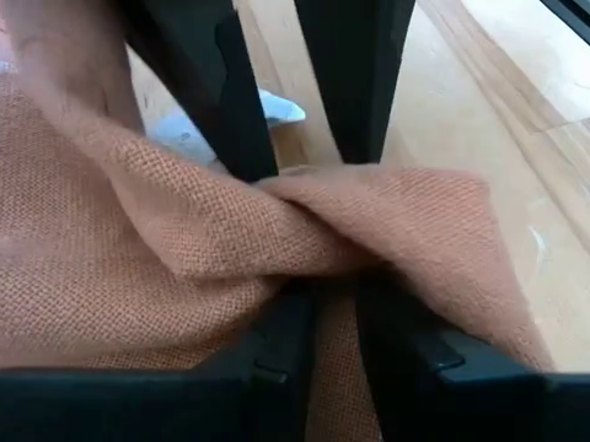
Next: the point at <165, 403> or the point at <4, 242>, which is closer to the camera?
The point at <165, 403>.

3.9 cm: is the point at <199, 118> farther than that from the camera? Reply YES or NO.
YES.

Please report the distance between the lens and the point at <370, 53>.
9.6 cm.

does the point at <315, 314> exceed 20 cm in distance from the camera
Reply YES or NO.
NO.

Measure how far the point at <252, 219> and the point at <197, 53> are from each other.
3.5 cm.

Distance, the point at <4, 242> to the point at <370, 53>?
10.5 cm.

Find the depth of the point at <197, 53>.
8.0 cm.

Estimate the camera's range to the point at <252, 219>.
8.3 cm.

